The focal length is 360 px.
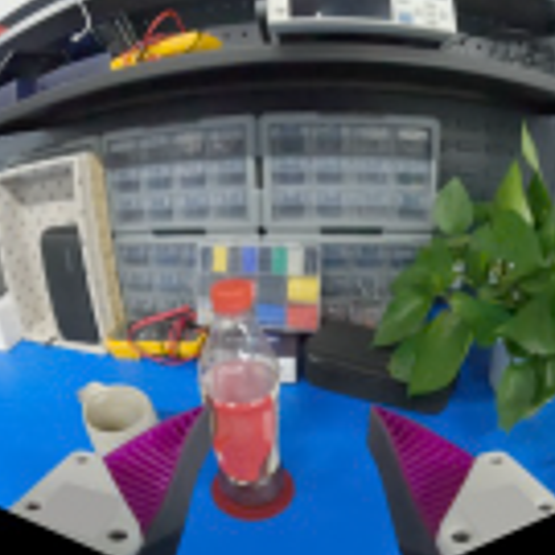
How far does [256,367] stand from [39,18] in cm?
65.5

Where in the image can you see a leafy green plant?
(532, 293)

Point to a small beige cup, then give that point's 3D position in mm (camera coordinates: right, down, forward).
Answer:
(117, 413), at (-173, 146, 340)

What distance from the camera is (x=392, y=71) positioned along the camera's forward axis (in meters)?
0.401

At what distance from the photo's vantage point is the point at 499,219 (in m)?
0.318

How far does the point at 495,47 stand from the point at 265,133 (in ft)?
1.736

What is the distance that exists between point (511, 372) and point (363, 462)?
18.6 centimetres

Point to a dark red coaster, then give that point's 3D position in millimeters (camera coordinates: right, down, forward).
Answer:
[252,491], at (-24, 203, 298)

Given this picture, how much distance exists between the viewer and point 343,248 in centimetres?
55.8

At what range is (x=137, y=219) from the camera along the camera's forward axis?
585 millimetres

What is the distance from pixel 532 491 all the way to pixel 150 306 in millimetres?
656

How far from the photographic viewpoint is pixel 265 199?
543 millimetres

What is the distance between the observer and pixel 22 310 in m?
0.604

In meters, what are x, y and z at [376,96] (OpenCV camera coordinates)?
(0.183, -0.338, 0.594)

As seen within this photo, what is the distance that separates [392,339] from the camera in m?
0.413

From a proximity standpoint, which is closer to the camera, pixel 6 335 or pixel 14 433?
pixel 14 433

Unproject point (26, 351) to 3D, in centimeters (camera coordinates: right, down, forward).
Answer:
(-50.3, 15.1, 57.7)

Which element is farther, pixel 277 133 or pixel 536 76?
pixel 277 133

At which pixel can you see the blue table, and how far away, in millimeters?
[10,429], 370 millimeters

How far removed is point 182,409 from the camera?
17.95 inches

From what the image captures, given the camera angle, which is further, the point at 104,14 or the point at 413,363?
the point at 104,14
